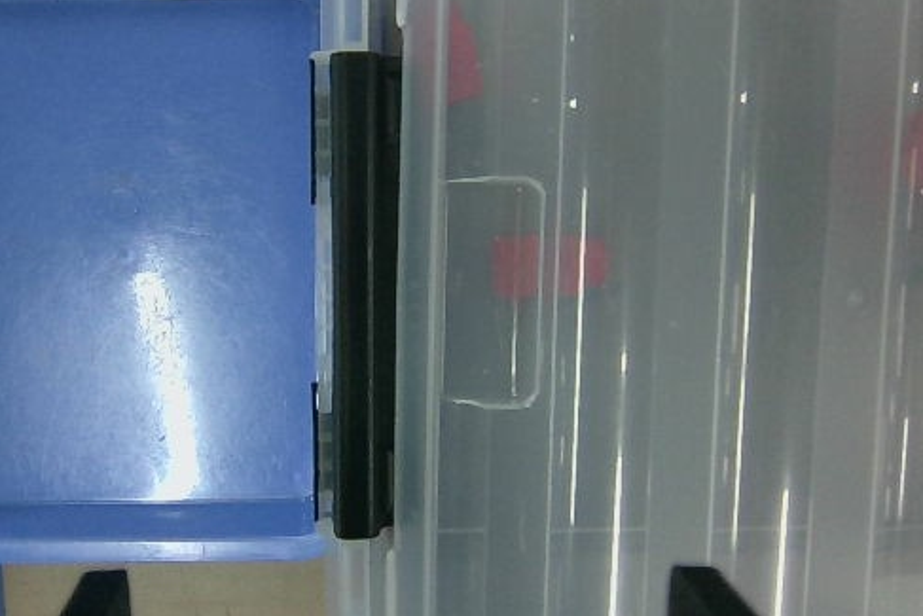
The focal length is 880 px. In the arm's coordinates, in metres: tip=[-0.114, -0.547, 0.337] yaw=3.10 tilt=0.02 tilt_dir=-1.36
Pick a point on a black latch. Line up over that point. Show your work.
Black latch: at (362, 78)
Spot straight below the gripper: (373, 382)
Error right in the picture ~ -0.003 m
Error up in the picture ~ 0.110 m
Picture right, in the arm's axes = (cos(yaw), sin(yaw)) = (cos(3.10), sin(3.10)) = (-0.999, 0.042)
Picture up, in the arm's axes = (-sin(yaw), cos(yaw)) = (-0.042, -0.999)
Move = error right * picture right + error up * picture up = -0.003 * (-0.999, 0.042) + 0.110 * (-0.042, -0.999) = (-0.002, -0.110) m
Goal = tip + move = (-0.114, -0.547) + (-0.002, -0.110) = (-0.116, -0.657) m
Distance to move = sqrt((-0.002)**2 + (-0.110)**2) = 0.110 m
Already lined up (within 0.02 m)? 0.110 >= 0.02, so no
